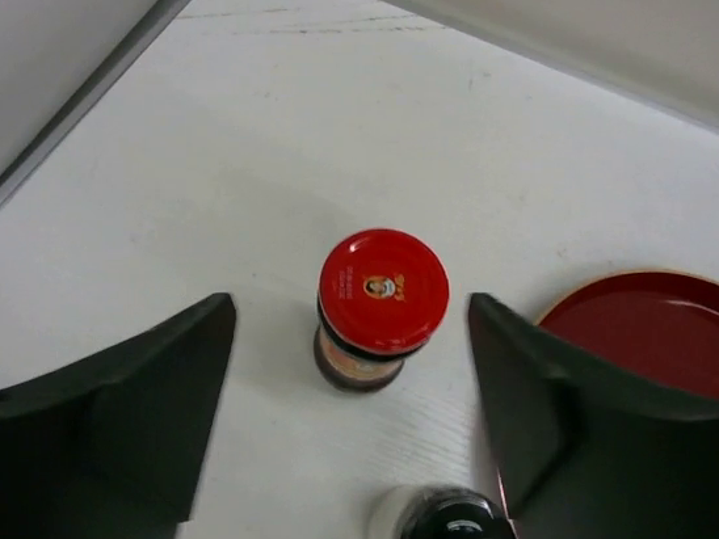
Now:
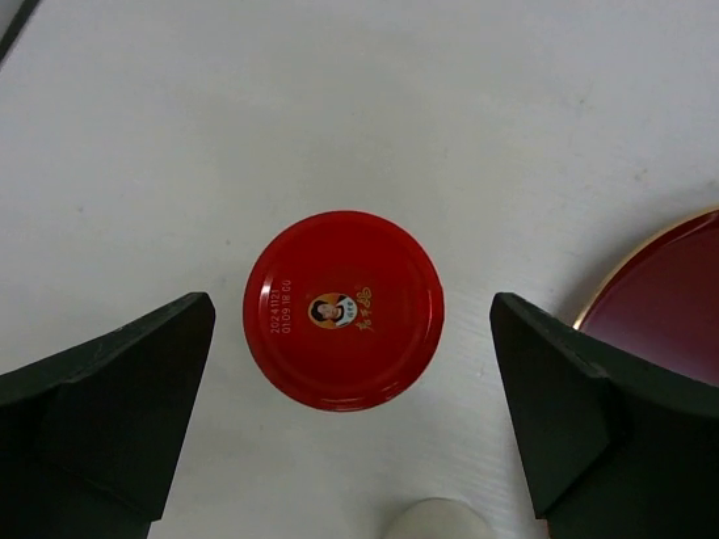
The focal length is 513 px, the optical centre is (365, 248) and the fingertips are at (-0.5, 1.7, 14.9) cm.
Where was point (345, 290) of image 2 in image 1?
[388, 275]
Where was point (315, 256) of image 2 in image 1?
[369, 253]
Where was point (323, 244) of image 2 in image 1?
[374, 246]
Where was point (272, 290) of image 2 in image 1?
[340, 271]
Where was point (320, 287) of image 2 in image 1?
[372, 272]
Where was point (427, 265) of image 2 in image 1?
[438, 266]
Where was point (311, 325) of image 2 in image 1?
[365, 295]
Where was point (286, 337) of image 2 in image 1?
[350, 301]
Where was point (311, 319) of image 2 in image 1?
[365, 291]
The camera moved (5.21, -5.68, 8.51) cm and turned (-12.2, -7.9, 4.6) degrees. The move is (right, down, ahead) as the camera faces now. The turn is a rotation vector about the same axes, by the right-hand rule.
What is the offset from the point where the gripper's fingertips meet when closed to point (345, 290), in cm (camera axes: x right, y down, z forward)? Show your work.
Same point in image 1: (388, 275)
Lens distortion: small
Corrected for the turn = (388, 275) rotated by (12.2, 7.9, -4.6) degrees = (458, 160)
Shift in y = 160 − 290 = -130 px
Pixels from centre = 160 − 248 = -88 px
Depth = (focal length × move down − pixels from centre × move ahead) ÷ shift = (513 × (-5.68) − (-88) × 8.51) ÷ (-130) = (-2913.84 − (-748.88)) ÷ (-130) = -2164.96 ÷ (-130) = 16.7 cm
Right of the camera = (x − centre x) × depth ÷ focal length = (345 − 365) × 16.7 ÷ 513 = -0.7 cm
Down from the camera = (y − centre y) × depth ÷ focal length = (290 − 248) × 16.7 ÷ 513 = 1.4 cm
Offset = (right, down, depth) − fingertips = (-0.7, 1.4, 16.7) − (-0.5, 1.7, 14.9) = (-0.2, -0.3, 1.8) cm
Would closing now pinch that exact spot? maybe
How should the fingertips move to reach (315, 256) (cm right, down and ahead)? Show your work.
Same point in image 1: (369, 253)
Lens distortion: small
Corrected for the turn = (369, 253) rotated by (12.2, 7.9, -4.6) degrees = (437, 138)
Shift in x = 437 − 315 = 122 px
Pixels from centre = 437 − 365 = 72 px
Depth = (focal length × move right − pixels from centre × move ahead) ÷ shift = (513 × 5.21 − 72 × 8.51) ÷ 122 = (2672.73 − 612.72) ÷ 122 = 2060.01 ÷ 122 = 16.9 cm
Right of the camera = (x − centre x) × depth ÷ focal length = (315 − 365) × 16.9 ÷ 513 = -1.6 cm
Down from the camera = (y − centre y) × depth ÷ focal length = (256 − 248) × 16.9 ÷ 513 = 0.3 cm
Offset = (right, down, depth) − fingertips = (-1.6, 0.3, 16.9) − (-0.5, 1.7, 14.9) = (-1.1, -1.4, 2.0) cm
Would closing now pinch that exact spot? no
